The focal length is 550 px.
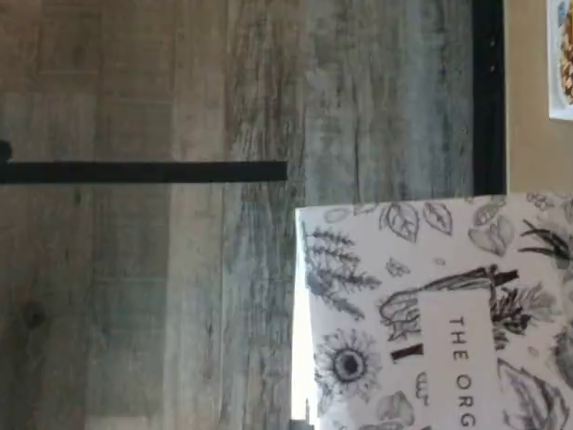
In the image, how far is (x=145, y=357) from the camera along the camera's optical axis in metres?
0.474

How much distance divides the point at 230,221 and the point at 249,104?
107 millimetres

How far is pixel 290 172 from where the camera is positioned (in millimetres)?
497

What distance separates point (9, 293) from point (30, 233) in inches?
2.08

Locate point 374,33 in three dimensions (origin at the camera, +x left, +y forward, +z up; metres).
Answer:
(-0.081, 0.516, 0.166)

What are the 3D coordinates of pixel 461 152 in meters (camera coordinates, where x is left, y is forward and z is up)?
(-0.159, 0.505, 0.057)

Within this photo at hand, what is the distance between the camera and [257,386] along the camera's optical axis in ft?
1.553

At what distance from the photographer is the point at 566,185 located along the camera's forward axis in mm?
428

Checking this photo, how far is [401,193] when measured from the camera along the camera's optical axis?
1.637 ft

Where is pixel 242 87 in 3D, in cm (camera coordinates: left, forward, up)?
(3.9, 50.5, 11.5)

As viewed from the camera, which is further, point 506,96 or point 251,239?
point 251,239

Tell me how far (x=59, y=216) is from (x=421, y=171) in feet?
1.050

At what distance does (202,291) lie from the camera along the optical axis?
1.581ft

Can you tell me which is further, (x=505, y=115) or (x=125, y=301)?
(x=125, y=301)

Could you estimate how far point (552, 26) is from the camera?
17.06 inches

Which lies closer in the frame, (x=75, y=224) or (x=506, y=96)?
(x=506, y=96)

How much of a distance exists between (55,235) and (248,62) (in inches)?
8.90

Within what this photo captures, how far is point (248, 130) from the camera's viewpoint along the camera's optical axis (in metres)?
0.501

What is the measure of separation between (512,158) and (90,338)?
1.225 ft

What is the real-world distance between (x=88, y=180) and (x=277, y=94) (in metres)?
0.183

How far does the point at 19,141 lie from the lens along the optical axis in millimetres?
493
